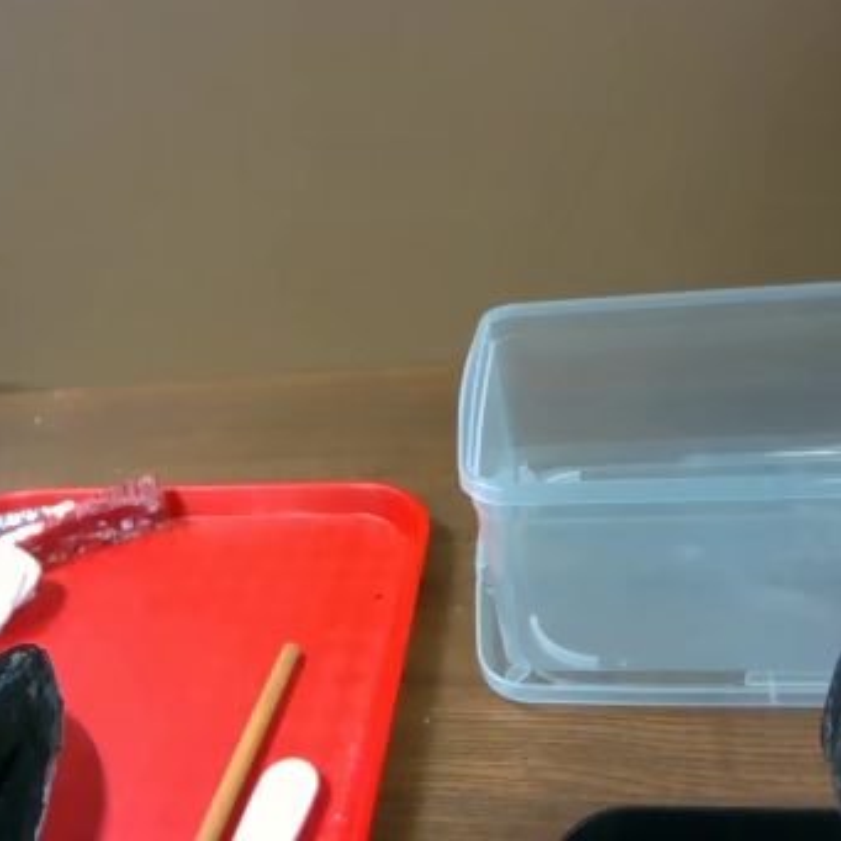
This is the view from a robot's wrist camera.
In this picture, the wooden chopstick is left of the gripper or right? left
What is the remaining forward travel for the fingers to reach the wooden chopstick? About 135 millimeters, forward only.
